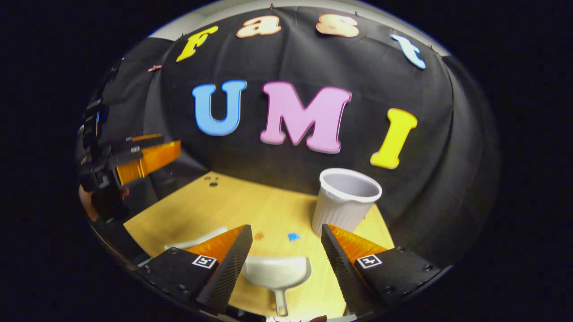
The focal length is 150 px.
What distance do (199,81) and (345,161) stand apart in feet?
2.633

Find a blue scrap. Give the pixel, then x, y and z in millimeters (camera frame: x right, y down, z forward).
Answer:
(293, 236), at (23, 308, 479)

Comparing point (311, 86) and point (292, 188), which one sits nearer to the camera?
point (311, 86)

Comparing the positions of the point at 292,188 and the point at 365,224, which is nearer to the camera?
the point at 365,224

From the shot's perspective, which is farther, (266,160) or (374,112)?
(266,160)

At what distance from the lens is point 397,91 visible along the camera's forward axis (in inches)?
14.10

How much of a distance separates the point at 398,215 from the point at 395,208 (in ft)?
0.280

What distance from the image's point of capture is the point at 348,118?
0.478 metres

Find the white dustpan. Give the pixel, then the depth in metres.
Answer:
(277, 272), 0.311 metres

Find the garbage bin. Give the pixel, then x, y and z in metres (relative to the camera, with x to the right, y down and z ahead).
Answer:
(344,201), at (0.158, 0.118, 0.364)

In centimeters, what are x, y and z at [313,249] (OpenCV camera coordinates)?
(9.1, 34.2, 42.1)

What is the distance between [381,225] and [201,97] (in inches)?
42.86

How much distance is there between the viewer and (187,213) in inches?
19.42

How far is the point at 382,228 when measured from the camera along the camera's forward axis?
486 mm

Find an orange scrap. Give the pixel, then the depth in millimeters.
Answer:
(258, 235), 467 millimeters

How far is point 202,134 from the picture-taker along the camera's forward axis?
0.651m

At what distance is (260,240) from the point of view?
44.6 cm

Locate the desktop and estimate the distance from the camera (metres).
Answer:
(188, 210), 0.516 metres

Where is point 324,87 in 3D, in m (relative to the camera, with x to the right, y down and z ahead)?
(0.131, -0.311, 0.430)

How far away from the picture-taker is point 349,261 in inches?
2.75

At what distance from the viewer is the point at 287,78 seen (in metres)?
0.438

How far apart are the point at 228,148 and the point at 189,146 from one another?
0.308 m
